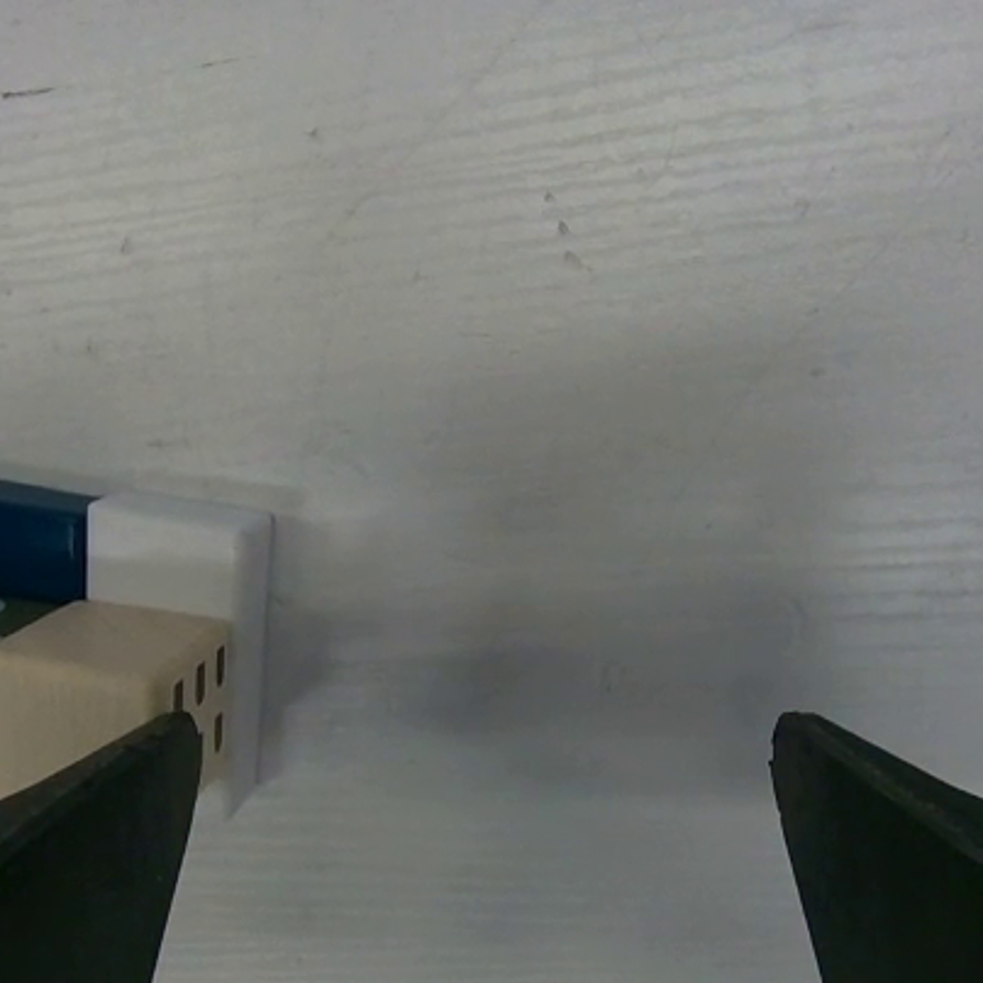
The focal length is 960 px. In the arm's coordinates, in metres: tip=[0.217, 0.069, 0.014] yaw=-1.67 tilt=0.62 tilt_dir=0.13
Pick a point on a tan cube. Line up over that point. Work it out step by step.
Tan cube: at (67, 708)
Going straight down, the gripper lands at: (519, 654)
Gap right in the image ≈ -0.064 m
Gap up in the image ≈ 0.002 m
Image right, in the arm's axes = (cos(yaw), sin(yaw)) = (cos(-1.67), sin(-1.67)) = (-0.099, -0.995)
Image up, in the arm's axes = (-sin(yaw), cos(yaw)) = (0.995, -0.099)
Move = gap right · image right + gap up · image up = -0.064 · (-0.099, -0.995) + 0.002 · (0.995, -0.099) = (0.008, 0.063) m
Target = tip + move = (0.217, 0.069) + (0.008, 0.063) = (0.225, 0.132) m
Distance to move = √(0.008² + 0.063²) = 0.064 m
Already lined up (within 0.02 m)? 0.064 ≥ 0.02, so no
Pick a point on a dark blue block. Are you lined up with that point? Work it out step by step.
Dark blue block: at (13, 532)
Going straight down, the gripper lands at: (519, 654)
Gap right in the image ≈ -0.090 m
Gap up in the image ≈ 0.023 m
Image right, in the arm's axes = (cos(yaw), sin(yaw)) = (cos(-1.67), sin(-1.67)) = (-0.099, -0.995)
Image up, in the arm's axes = (-sin(yaw), cos(yaw)) = (0.995, -0.099)
Move = gap right · image right + gap up · image up = -0.090 · (-0.099, -0.995) + 0.023 · (0.995, -0.099) = (0.032, 0.087) m
Target = tip + move = (0.217, 0.069) + (0.032, 0.087) = (0.249, 0.156) m
Distance to move = √(0.032² + 0.087²) = 0.093 m
Lined up (within 0.02 m)? 0.093 ≥ 0.02, so no
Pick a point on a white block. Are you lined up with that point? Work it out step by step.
White block: at (184, 559)
Going straight down, the gripper lands at: (519, 654)
Gap right in the image ≈ -0.057 m
Gap up in the image ≈ 0.018 m
Image right, in the arm's axes = (cos(yaw), sin(yaw)) = (cos(-1.67), sin(-1.67)) = (-0.099, -0.995)
Image up, in the arm's axes = (-sin(yaw), cos(yaw)) = (0.995, -0.099)
Move = gap right · image right + gap up · image up = -0.057 · (-0.099, -0.995) + 0.018 · (0.995, -0.099) = (0.024, 0.055) m
Target = tip + move = (0.217, 0.069) + (0.024, 0.055) = (0.241, 0.124) m
Distance to move = √(0.024² + 0.055²) = 0.060 m
Lined up (within 0.02 m)? 0.060 ≥ 0.02, so no
